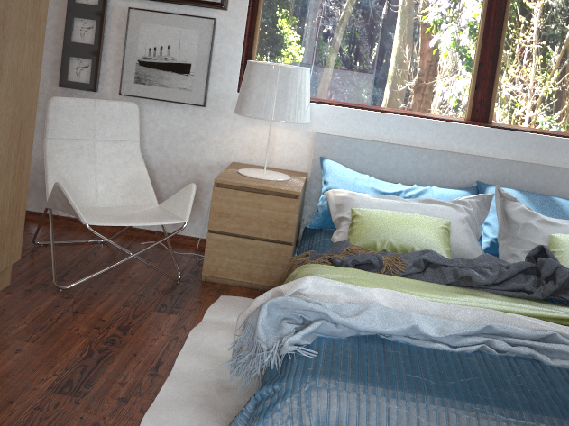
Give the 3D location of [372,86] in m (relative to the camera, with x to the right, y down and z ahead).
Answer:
(0.50, -0.72, 4.45)

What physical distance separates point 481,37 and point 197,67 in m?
1.59

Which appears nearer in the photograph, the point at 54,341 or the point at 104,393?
the point at 104,393

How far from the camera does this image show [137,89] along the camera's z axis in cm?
439

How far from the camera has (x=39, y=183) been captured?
181 inches

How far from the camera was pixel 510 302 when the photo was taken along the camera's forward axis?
3.04 meters

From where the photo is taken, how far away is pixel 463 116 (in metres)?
4.44

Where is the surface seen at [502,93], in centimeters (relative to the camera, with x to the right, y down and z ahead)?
(122, -67, 440)

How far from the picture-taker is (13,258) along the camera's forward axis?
3.09 meters

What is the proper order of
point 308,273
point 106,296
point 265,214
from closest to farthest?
point 308,273
point 106,296
point 265,214

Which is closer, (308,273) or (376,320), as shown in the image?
(376,320)

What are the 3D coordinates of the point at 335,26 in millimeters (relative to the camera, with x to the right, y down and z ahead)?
(295, -1061, 4395)

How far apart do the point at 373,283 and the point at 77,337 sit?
115cm

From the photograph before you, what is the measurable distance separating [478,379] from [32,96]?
1.88 metres

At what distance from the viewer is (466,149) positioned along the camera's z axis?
4338 mm

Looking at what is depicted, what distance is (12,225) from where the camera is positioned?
3014 millimetres

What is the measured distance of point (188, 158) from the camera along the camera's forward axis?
14.7 ft

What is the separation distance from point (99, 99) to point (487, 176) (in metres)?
2.12

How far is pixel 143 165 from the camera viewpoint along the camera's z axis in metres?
4.13

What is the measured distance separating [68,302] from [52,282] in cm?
26

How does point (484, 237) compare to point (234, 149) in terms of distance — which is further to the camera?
point (234, 149)

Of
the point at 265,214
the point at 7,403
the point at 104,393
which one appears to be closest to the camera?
the point at 7,403

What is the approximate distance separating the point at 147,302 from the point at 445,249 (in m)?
1.35
